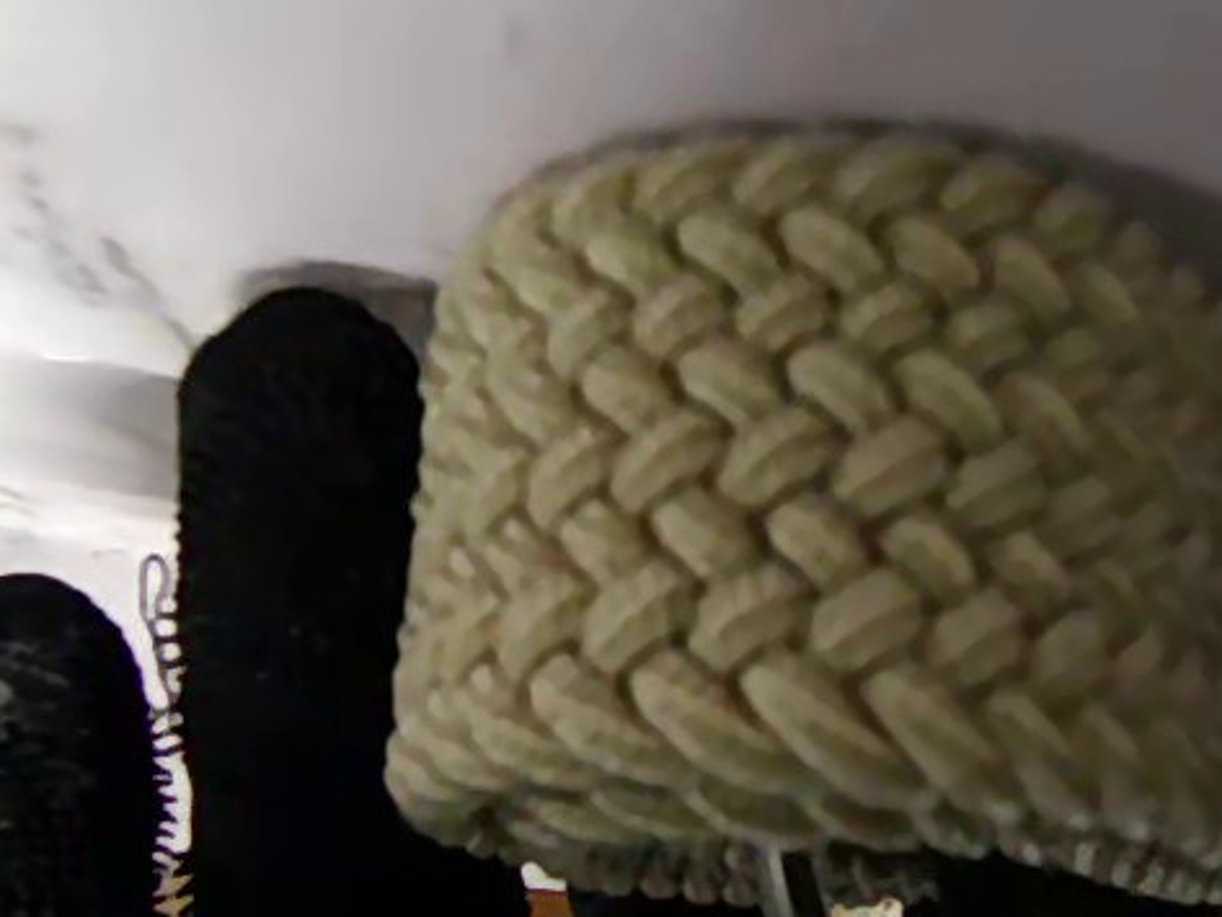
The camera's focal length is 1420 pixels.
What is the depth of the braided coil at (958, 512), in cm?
6.7
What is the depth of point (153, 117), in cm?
7.0
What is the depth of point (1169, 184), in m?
0.07
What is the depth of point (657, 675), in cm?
6.3
